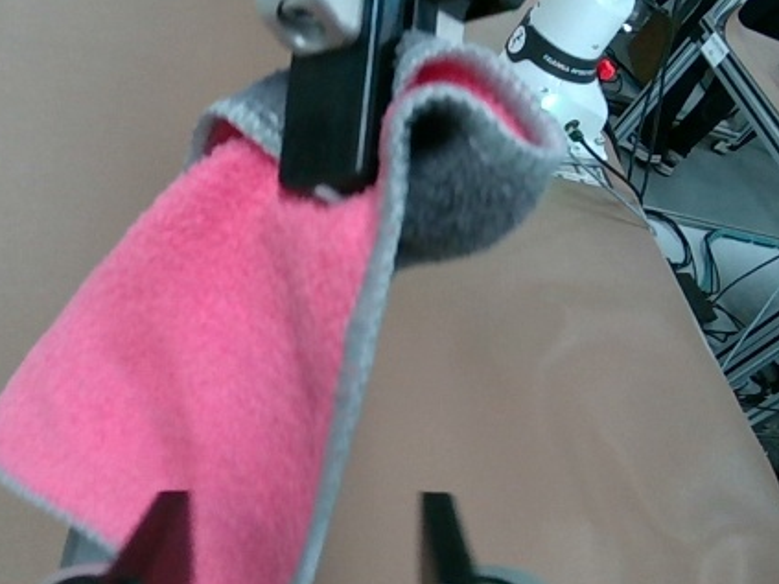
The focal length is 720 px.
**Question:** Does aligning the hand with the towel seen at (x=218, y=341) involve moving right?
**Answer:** no

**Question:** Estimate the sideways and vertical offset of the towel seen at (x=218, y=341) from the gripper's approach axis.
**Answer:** left 2.3 centimetres, up 3.9 centimetres

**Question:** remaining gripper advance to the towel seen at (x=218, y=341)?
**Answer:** ~2.1 centimetres

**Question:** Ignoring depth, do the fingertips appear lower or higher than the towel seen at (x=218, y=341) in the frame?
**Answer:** lower

